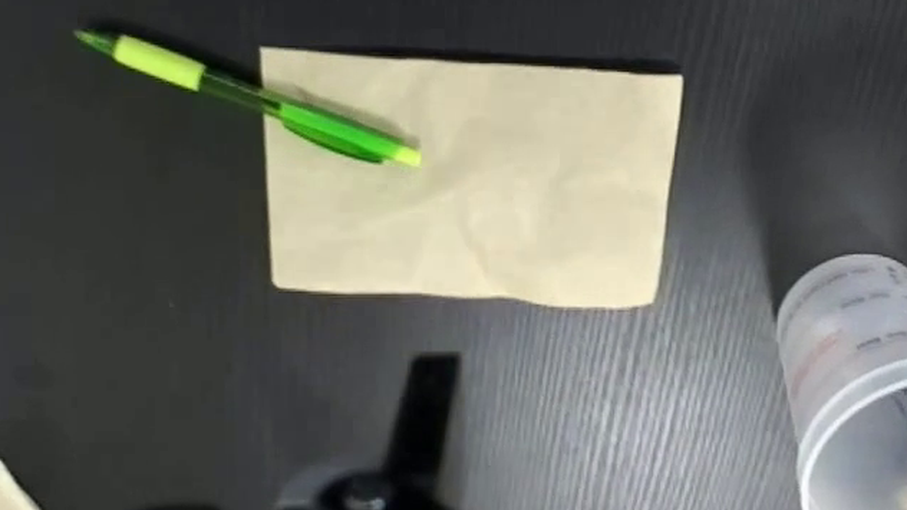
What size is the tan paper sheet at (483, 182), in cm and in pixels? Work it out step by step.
Physical size ≈ 16.5 cm
Opposite edges: (267, 168), (668, 195)
Size in pixels = √((668 - 267)² + (195 - 168)²) = 402 px
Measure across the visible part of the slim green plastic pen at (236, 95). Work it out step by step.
Physical size ≈ 13.9 cm
Opposite edges: (74, 34), (419, 164)
Size in pixels = √((419 - 74)² + (164 - 34)²) = 369 px
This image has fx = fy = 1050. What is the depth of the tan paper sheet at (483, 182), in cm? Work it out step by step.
Distance = focal length × physical size / size in pixels = 1050 × 16.5 / 402 = 43.1 cm
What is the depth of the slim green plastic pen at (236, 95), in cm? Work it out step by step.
Distance = focal length × physical size / size in pixels = 1050 × 13.9 / 369 = 39.6 cm
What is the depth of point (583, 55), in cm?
40.9
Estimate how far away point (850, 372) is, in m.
0.368
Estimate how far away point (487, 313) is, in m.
0.463
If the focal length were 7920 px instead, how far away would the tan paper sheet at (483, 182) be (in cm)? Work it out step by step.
Distance = focal length × physical size / size in pixels = 7920 × 16.5 / 402 = 325.1 cm
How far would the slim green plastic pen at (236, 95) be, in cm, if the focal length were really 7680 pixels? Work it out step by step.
Distance = focal length × physical size / size in pixels = 7680 × 13.9 / 369 = 289.3 cm
